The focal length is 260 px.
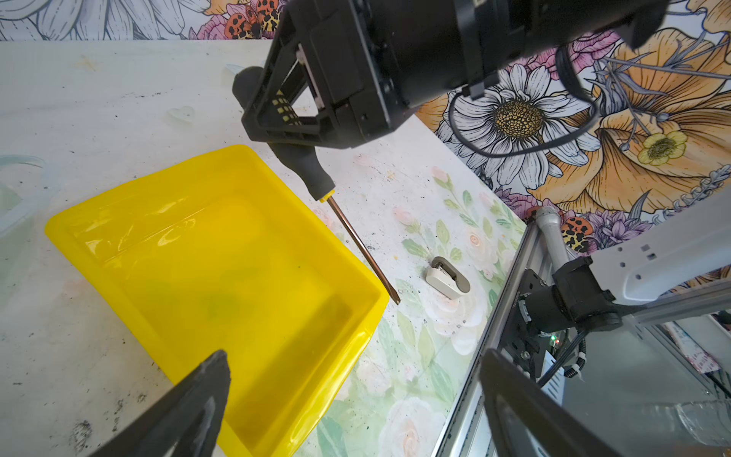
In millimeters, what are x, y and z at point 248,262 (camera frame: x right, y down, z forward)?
(-131, 46, 306)

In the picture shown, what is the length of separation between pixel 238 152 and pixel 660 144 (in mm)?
726

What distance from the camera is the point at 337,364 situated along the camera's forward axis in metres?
0.221

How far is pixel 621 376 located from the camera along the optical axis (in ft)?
1.548

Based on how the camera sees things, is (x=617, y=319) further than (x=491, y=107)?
No

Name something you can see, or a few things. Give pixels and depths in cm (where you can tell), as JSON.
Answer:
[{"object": "thin dark shaft", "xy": [364, 249]}, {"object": "yellow bin", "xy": [221, 277], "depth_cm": 28.5}]

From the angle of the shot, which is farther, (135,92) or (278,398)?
(135,92)

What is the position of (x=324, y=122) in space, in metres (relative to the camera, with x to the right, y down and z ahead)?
(-0.018, -0.050, 0.139)

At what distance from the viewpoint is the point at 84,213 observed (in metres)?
0.205

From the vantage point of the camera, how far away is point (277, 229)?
339 millimetres

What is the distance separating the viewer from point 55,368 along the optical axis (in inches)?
8.07

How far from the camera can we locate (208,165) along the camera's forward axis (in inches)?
10.88

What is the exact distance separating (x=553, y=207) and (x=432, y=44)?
2.243 feet

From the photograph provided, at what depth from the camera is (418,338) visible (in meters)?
0.347

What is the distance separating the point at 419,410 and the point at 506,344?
0.185 metres

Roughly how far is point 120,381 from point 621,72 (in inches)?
32.55

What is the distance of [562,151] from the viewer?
574 millimetres

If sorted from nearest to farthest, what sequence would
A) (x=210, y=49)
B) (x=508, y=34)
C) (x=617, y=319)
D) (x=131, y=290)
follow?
(x=508, y=34) < (x=131, y=290) < (x=617, y=319) < (x=210, y=49)
